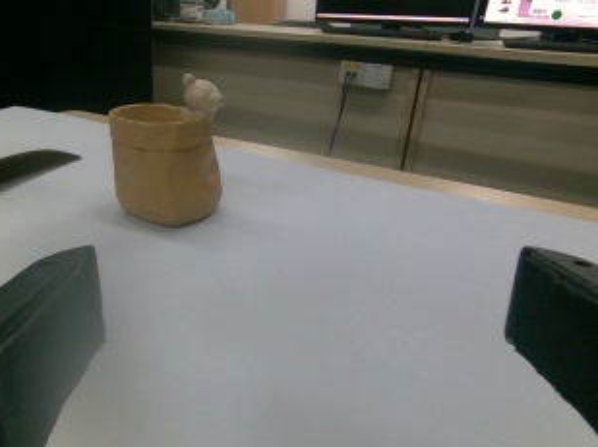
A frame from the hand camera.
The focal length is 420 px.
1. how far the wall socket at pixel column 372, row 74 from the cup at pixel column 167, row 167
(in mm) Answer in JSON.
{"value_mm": 1218}
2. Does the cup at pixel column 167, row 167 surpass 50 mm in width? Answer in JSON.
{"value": true}
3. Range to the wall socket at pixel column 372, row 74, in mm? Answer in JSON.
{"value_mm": 1347}
